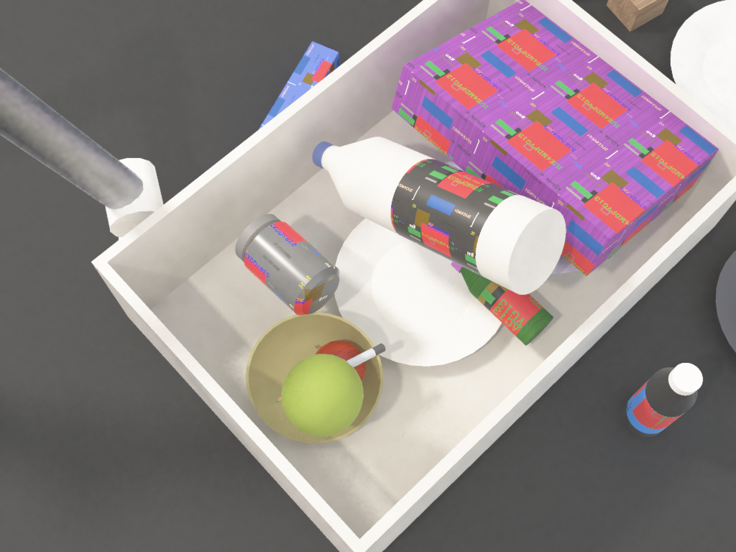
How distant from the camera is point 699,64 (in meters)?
1.28

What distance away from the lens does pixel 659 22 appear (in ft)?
4.30

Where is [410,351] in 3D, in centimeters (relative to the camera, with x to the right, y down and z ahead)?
(4.8, 8.6, 111.9)

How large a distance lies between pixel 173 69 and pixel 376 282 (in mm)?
404

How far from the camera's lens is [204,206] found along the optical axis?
1.06 metres

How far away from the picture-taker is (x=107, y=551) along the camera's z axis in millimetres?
1051

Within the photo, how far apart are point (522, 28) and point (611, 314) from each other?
359mm

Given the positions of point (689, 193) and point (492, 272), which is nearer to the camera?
point (492, 272)

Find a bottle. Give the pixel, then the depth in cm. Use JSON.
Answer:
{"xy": [508, 305], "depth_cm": 108.8}

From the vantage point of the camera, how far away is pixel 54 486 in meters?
1.08

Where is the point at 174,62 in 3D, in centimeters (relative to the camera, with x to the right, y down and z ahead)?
(-25.6, -28.1, 128.4)

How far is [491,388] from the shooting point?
3.667ft

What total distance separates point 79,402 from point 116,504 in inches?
4.96

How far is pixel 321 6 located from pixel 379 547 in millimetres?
727

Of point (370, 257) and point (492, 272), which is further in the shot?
point (370, 257)

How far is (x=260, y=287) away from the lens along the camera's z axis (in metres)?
1.16

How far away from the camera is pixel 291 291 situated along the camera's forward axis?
3.309 ft
